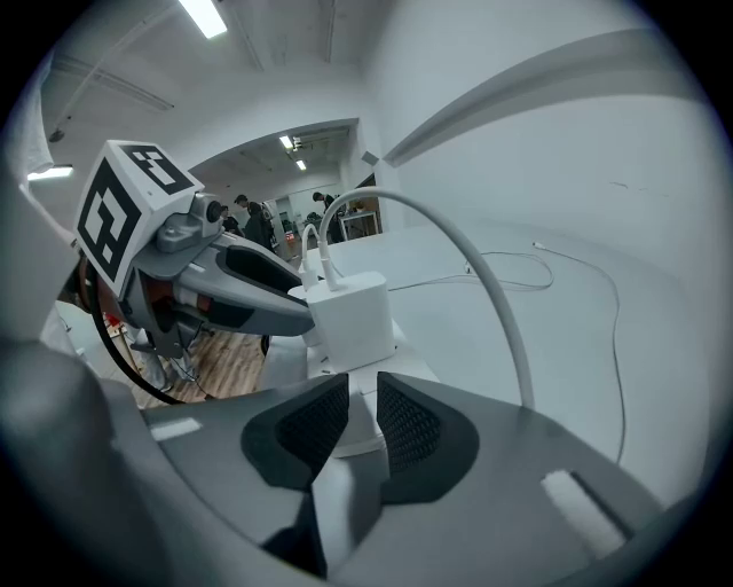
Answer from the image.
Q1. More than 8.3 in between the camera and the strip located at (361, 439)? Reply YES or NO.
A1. NO.

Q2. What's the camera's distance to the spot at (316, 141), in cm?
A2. Somewhere near 370.2 cm.

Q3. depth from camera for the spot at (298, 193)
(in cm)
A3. About 468.6 cm from the camera.

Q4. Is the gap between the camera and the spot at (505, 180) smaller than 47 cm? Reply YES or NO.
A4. NO.

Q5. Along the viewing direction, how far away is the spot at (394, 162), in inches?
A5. It's roughly 80.6 in from the lens.

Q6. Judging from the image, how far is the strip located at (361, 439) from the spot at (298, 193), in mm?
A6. Looks like 5942 mm.

